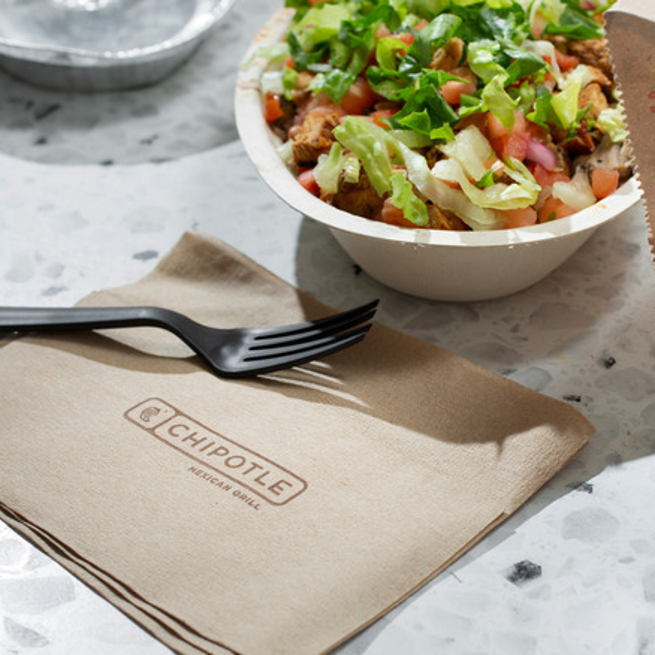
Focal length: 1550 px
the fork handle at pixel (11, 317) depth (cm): 57.3
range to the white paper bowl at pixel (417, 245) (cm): 54.3
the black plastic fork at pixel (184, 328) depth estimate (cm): 56.7
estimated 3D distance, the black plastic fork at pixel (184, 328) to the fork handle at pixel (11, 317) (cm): 6.6
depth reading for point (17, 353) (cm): 56.6
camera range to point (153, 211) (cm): 65.9
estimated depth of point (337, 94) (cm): 59.7
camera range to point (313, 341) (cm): 55.9
